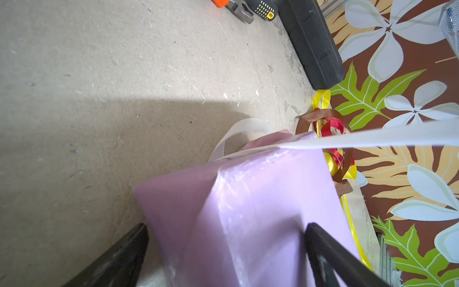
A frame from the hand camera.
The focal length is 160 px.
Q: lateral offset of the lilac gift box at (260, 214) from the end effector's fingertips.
right by 0.6 in
